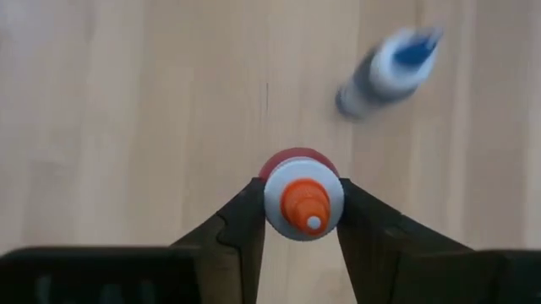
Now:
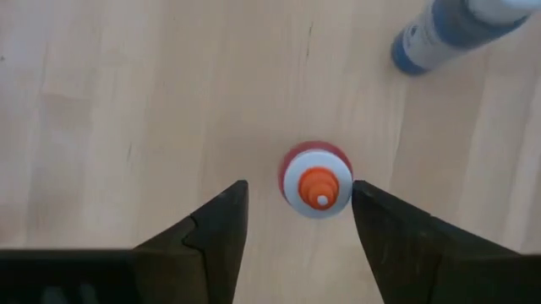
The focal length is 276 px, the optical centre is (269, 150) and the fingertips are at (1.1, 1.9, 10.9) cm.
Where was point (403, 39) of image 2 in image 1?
[341, 93]
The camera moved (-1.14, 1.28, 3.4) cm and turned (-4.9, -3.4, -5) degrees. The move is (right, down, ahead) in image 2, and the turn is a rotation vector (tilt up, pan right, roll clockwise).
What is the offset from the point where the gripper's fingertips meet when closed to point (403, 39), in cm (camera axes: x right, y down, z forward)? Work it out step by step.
In image 1: (341, 93)
Lens distortion: small
Without the rotation = (341, 93) rotated by (4.9, 3.4, 5) degrees = (366, 74)
Shift in x = 366 - 403 = -37 px
Pixels from centre = 366 - 269 = 97 px
Depth = (focal length * move right - pixels from centre * move ahead) / shift = (276 * (-1.14) - 97 * 3.4) / (-37) = (-314.64 - 329.8) / (-37) = -644.44 / (-37) = 17.4 cm
Right of the camera = (x - centre x) * depth / focal length = (403 - 269) * 17.4 / 276 = 8.4 cm
Down from the camera = (y - centre y) * depth / focal length = (39 - 150) * 17.4 / 276 = -7.0 cm
From the fingertips = (right, down, depth) - fingertips = (8.4, -7.0, 17.4) - (1.1, 1.9, 10.9) = (7.3, -8.9, 6.5) cm
Between the fingers? no
